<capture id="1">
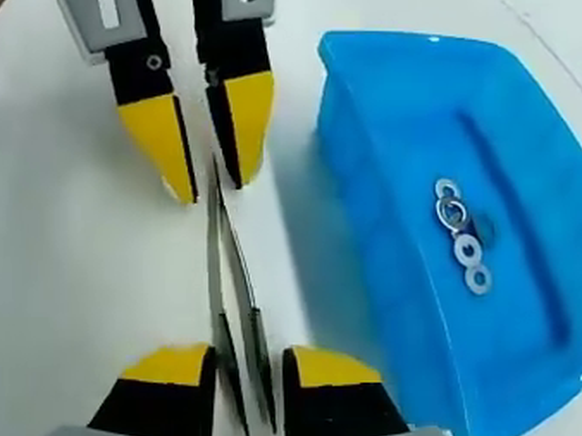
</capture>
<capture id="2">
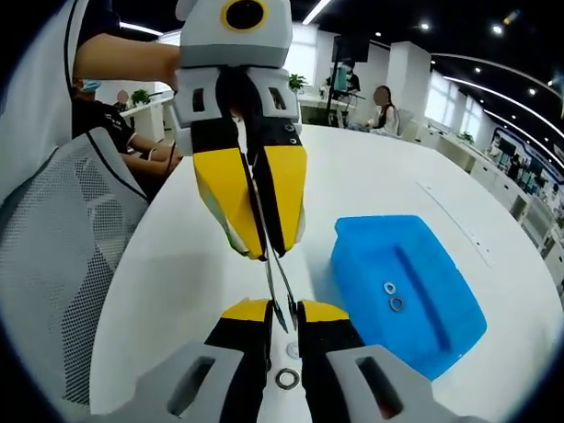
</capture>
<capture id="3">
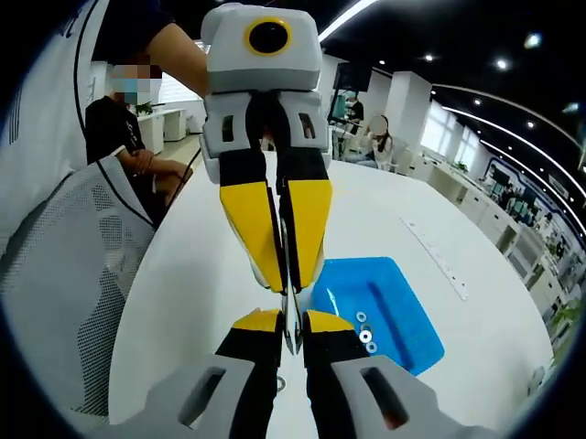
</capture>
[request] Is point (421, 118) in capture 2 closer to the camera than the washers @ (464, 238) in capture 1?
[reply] no
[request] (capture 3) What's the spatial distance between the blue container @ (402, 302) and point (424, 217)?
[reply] roughly 0.449 m
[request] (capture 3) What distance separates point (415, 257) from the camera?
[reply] roughly 0.355 m
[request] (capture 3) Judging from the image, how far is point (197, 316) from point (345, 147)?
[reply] roughly 2.458 m
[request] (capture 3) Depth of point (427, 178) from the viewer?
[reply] roughly 2.518 m
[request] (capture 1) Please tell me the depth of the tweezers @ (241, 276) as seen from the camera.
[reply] roughly 0.142 m
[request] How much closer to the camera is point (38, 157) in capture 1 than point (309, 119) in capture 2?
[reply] 2.088 m
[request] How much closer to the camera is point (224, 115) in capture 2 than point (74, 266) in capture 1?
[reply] 0.043 m
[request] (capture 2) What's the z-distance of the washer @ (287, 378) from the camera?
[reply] roughly 0.108 m
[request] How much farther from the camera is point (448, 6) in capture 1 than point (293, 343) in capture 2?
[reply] 0.162 m
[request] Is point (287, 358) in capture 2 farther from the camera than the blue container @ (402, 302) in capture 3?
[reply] no
